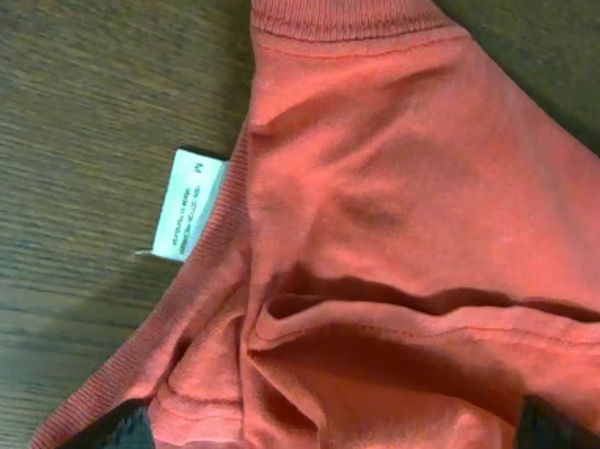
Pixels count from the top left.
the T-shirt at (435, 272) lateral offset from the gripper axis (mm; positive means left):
-32
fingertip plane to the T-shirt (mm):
74
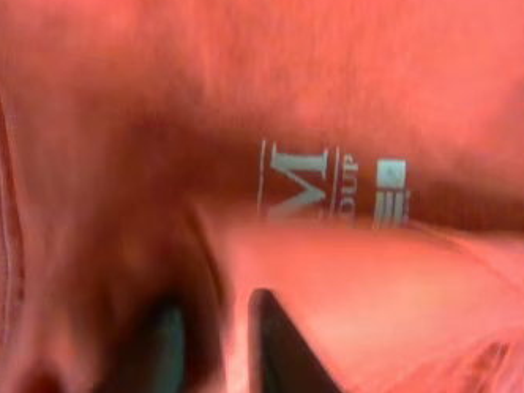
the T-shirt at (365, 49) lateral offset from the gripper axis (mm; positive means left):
-48
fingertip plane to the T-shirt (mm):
94
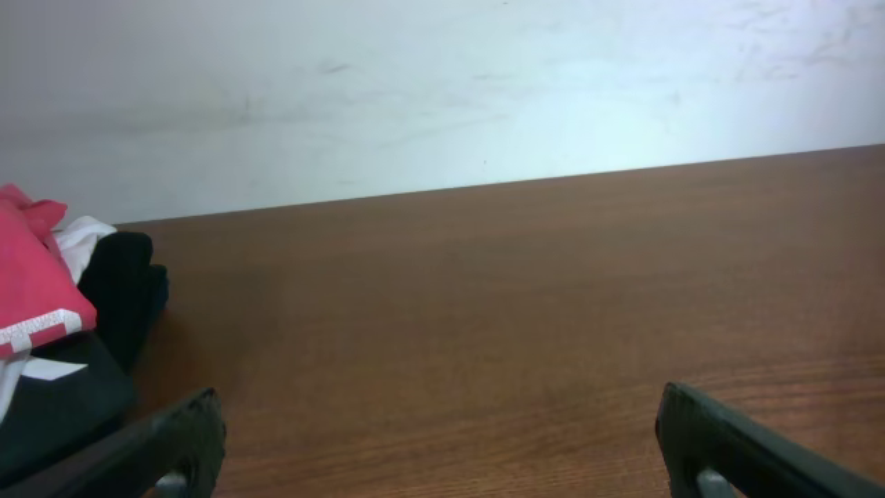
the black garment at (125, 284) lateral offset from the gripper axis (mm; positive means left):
+242
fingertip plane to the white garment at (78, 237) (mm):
242
